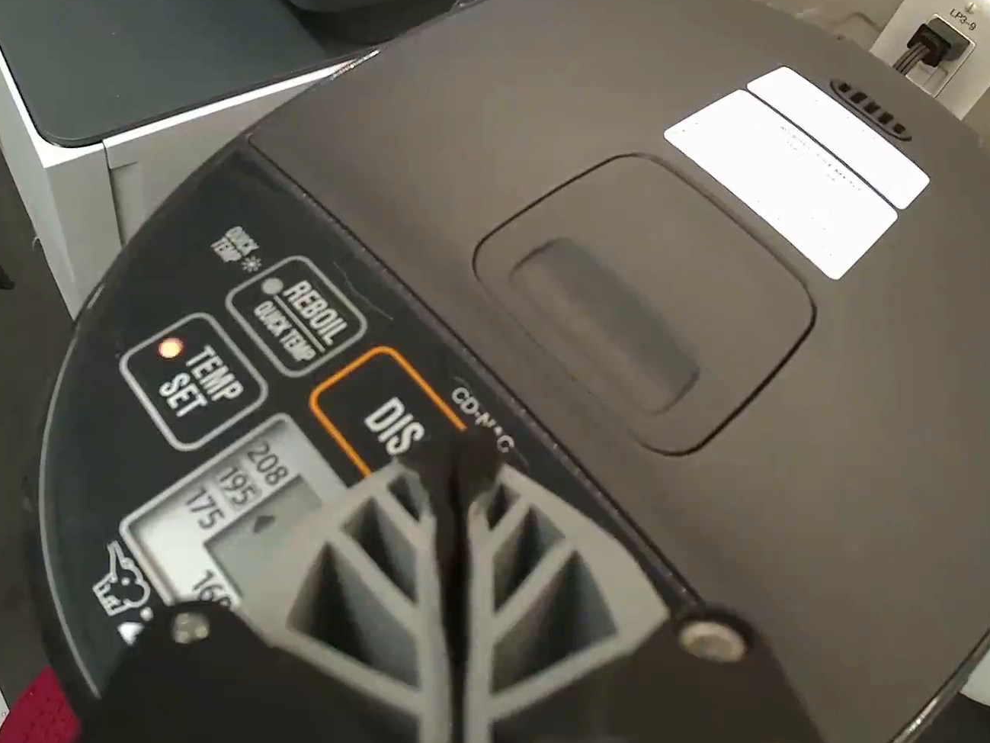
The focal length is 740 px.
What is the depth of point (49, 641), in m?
0.101
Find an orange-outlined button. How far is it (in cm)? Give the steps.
Location: (364, 386)
Edges: (339, 445), (425, 381)
Apparent span = sqrt((425 - 339)^2 + (445 - 381)^2) = 107 px
Real span ≈ 1.8 cm
Depth = focal length * real span / apparent span = 740 * 1.8 / 107 = 12.4 cm
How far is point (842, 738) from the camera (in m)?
0.108
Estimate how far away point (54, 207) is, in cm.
29.4
